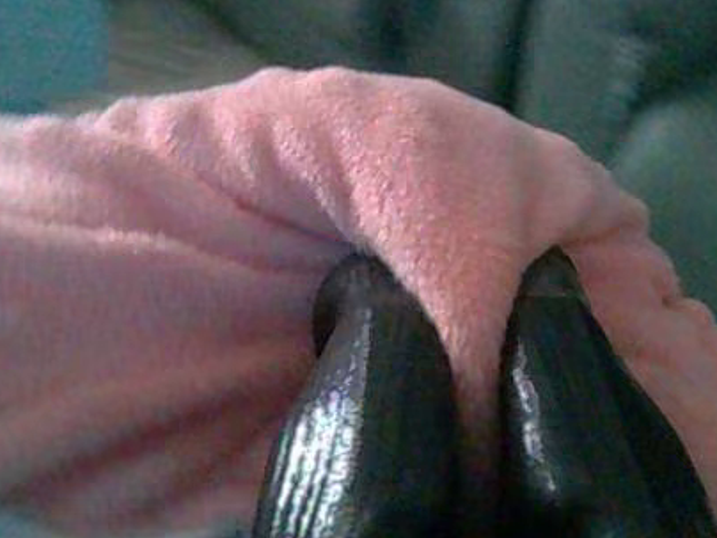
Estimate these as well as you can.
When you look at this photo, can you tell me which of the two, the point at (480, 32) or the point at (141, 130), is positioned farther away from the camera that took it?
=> the point at (480, 32)
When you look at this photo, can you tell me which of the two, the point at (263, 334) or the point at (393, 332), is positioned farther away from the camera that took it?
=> the point at (263, 334)
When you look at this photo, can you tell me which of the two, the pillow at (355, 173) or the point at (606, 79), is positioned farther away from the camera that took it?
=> the point at (606, 79)
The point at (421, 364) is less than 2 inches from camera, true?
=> no
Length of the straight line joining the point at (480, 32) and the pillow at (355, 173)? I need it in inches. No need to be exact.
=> about 34 inches
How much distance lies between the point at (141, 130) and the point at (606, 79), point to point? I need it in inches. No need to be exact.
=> about 28 inches
